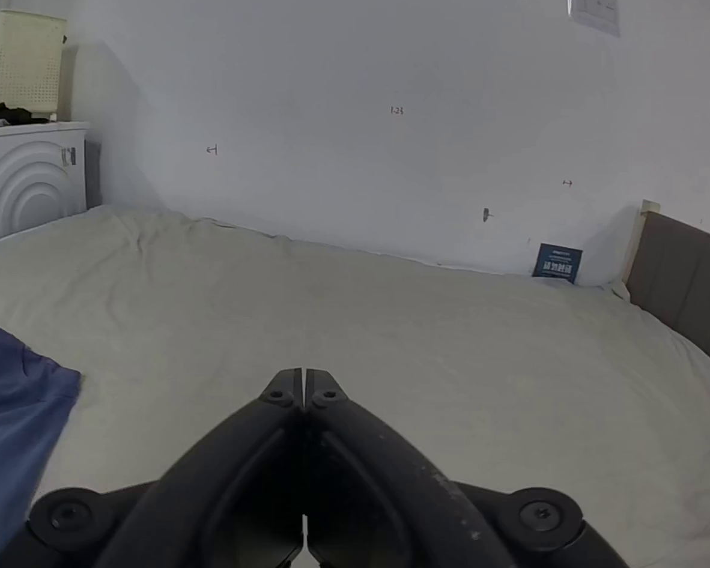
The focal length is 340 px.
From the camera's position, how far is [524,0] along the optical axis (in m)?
0.763

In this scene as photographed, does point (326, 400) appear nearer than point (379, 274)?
Yes

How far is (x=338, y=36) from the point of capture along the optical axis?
0.892 m

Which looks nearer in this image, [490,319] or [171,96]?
[490,319]

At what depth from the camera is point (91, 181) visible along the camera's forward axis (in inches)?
48.25

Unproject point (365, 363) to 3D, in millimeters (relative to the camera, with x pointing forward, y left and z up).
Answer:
(558, -19, -132)

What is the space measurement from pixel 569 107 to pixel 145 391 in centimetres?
132.1

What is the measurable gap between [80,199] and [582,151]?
1953 millimetres

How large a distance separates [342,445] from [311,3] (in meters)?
1.231

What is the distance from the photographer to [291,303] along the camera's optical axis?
697 mm

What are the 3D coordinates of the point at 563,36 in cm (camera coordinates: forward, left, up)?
(79.2, -73.4, 76.1)

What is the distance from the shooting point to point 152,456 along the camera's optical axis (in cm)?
31.6

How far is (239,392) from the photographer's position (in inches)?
17.56

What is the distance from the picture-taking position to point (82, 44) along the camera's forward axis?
0.960m

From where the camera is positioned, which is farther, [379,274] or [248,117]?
[248,117]

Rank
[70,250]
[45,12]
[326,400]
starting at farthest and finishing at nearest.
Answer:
[45,12] → [70,250] → [326,400]

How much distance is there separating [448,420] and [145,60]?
1540 mm

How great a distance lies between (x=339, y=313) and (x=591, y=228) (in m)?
0.964

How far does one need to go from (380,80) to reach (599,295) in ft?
3.302

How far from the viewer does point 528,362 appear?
0.608m

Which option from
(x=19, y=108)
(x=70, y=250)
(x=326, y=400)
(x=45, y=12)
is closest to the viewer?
(x=326, y=400)

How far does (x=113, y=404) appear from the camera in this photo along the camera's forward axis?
356 millimetres

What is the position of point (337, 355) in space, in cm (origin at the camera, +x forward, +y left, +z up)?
(56.6, 2.8, -12.1)
